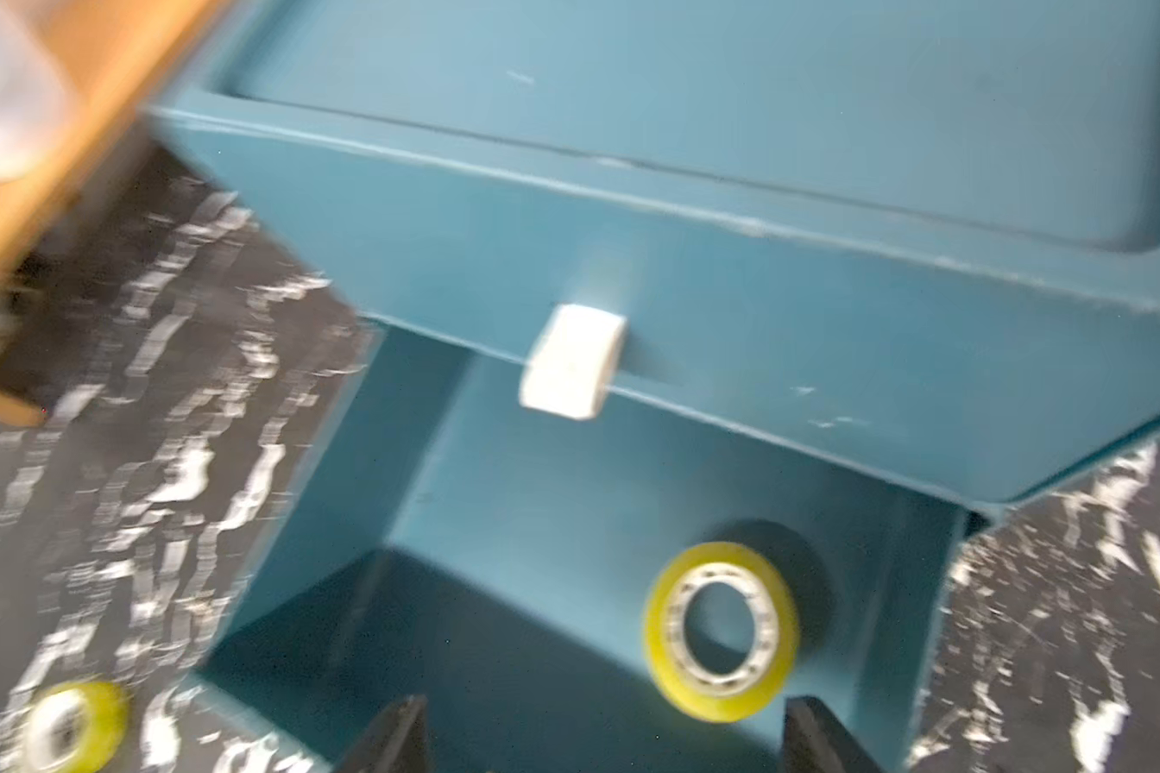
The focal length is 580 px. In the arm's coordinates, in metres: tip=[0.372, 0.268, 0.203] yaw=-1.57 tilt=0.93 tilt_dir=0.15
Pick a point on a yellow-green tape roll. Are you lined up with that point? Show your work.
Yellow-green tape roll: pixel (721, 629)
Spot straight below the gripper: (675, 715)
Offset right in the image ≈ 0.017 m
Offset up in the image ≈ 0.024 m
Image right, in the arm's axes = (cos(yaw), sin(yaw)) = (cos(-1.57), sin(-1.57)) = (0.001, -1.000)
Image up, in the arm's axes = (-sin(yaw), cos(yaw)) = (1.000, 0.001)
Move = offset right · image right + offset up · image up = 0.017 · (0.001, -1.000) + 0.024 · (1.000, 0.001) = (0.024, -0.017) m
New position = tip + move = (0.372, 0.268) + (0.024, -0.017) = (0.396, 0.251) m
Distance to move = √(0.024² + (-0.017)²) = 0.029 m
Lined up (within 0.02 m)? 0.029 ≥ 0.02, so no
